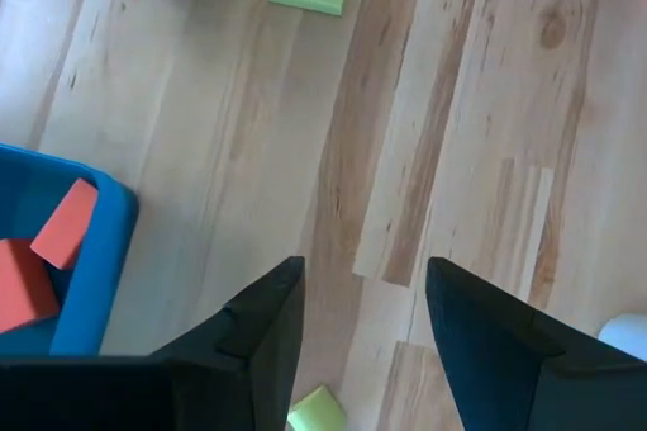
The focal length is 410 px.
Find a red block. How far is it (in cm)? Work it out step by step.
Location: (8, 266)
Edges: (0, 240), (28, 324)
Span in pixels = sqrt((28 - 0)^2 + (324 - 240)^2) = 89 px
Actual span: about 6.3 cm
Depth = focal length * actual span / span in pixels = 410 * 6.3 / 89 = 29.0 cm
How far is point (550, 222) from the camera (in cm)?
30.9
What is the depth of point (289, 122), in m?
0.322
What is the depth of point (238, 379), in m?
0.055
